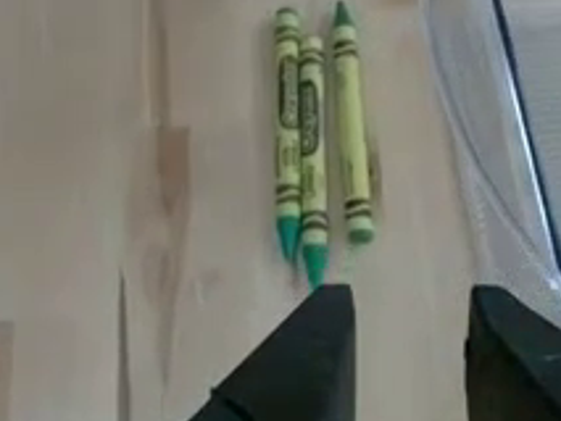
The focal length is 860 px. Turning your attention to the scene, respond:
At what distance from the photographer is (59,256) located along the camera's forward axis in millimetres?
283

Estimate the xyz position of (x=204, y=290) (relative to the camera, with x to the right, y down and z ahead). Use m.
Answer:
(-0.024, 0.026, 0.278)

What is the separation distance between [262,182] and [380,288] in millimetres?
53

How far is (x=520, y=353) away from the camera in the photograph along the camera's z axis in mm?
84

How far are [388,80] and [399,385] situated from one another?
4.26 inches

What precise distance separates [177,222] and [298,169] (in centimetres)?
4.3

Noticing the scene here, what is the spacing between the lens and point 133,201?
0.289 m

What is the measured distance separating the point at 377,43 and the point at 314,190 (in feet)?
0.215

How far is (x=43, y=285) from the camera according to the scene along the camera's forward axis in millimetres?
279

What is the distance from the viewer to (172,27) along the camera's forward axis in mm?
313

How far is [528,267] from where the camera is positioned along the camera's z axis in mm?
280

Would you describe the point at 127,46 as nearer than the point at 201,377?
No

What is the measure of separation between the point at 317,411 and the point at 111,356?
8.20 inches

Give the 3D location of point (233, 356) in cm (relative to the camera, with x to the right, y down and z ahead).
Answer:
(-1.4, 4.5, 27.1)

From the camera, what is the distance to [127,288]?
27.9 cm

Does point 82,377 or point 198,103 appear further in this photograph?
point 198,103

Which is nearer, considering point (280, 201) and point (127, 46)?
point (280, 201)

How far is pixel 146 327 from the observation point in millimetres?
274

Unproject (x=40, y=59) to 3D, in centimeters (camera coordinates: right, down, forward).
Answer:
(-8.4, -5.4, 30.8)

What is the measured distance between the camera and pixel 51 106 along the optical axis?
30.2 cm

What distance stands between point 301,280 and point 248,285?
0.017 meters
